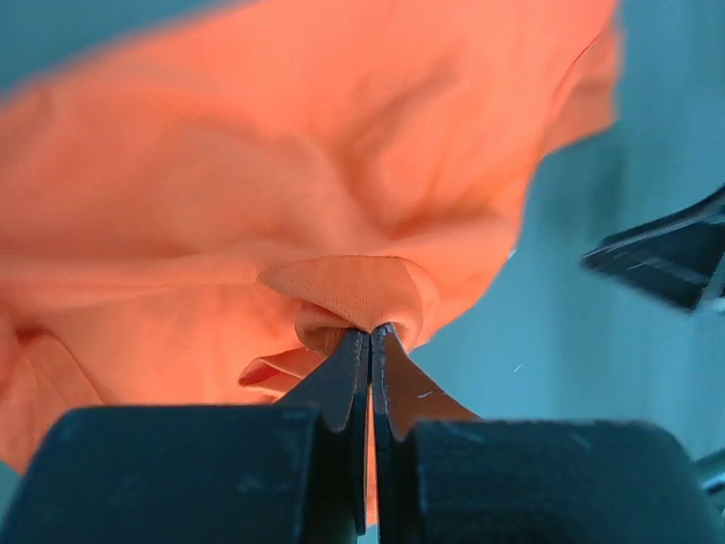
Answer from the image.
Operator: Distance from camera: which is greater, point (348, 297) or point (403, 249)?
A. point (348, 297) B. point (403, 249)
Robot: B. point (403, 249)
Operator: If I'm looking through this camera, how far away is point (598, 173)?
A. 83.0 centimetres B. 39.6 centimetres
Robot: B. 39.6 centimetres
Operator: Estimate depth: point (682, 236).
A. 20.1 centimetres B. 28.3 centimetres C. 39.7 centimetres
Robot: B. 28.3 centimetres
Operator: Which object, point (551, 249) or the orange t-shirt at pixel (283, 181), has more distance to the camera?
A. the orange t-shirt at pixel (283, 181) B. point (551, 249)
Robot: B. point (551, 249)
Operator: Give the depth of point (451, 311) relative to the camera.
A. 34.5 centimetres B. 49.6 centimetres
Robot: A. 34.5 centimetres
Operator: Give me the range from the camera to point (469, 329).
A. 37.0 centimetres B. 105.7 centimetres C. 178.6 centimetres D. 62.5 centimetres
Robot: A. 37.0 centimetres
